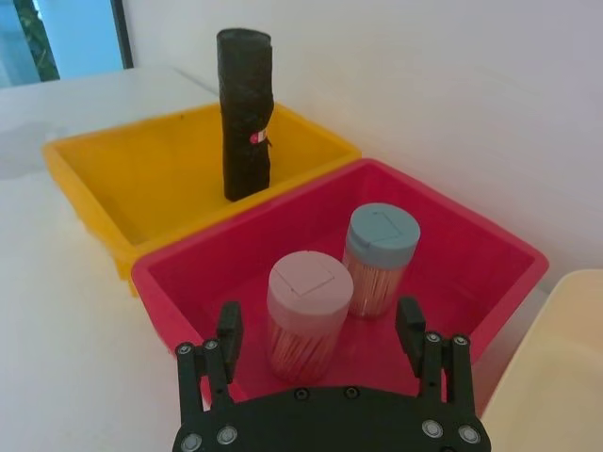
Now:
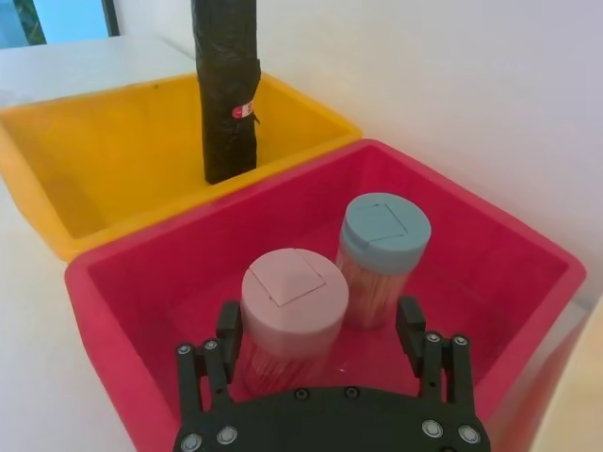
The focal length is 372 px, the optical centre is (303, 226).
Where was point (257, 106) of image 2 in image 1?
[270, 132]
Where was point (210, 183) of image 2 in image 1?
[231, 200]
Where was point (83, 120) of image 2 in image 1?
[121, 148]
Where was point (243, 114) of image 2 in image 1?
[259, 140]
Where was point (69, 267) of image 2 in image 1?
[133, 268]
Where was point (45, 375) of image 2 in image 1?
[107, 360]
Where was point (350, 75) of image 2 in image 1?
[348, 102]
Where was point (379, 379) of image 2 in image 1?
[382, 358]
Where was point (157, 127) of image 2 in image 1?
[182, 152]
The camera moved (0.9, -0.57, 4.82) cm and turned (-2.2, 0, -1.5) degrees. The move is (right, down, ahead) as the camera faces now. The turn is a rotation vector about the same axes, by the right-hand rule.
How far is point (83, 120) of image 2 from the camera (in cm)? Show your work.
In image 1: (121, 148)
Lens distortion: small
Without the rotation = (121, 148) rotated by (2.2, 0, 1.5) degrees = (122, 128)
Parallax in x = 122 - 83 = 39 px
Pixels from centre = 122 - 303 = -181 px
Depth = (focal length * move right - pixels from centre * move ahead) / parallax = (372 * 0.9 - (-181) * 4.82) / 39 = (334.8 - (-872.42)) / 39 = 1207.22 / 39 = 31.0 cm
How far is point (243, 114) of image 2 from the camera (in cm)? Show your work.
In image 1: (259, 140)
Lens distortion: small
Without the rotation = (259, 140) rotated by (2.2, 0, 1.5) degrees = (261, 124)
Parallax in x = 261 - 243 = 18 px
Pixels from centre = 261 - 303 = -42 px
Depth = (focal length * move right - pixels from centre * move ahead) / parallax = (372 * 0.9 - (-42) * 4.82) / 18 = (334.8 - (-202.44)) / 18 = 537.24 / 18 = 29.8 cm
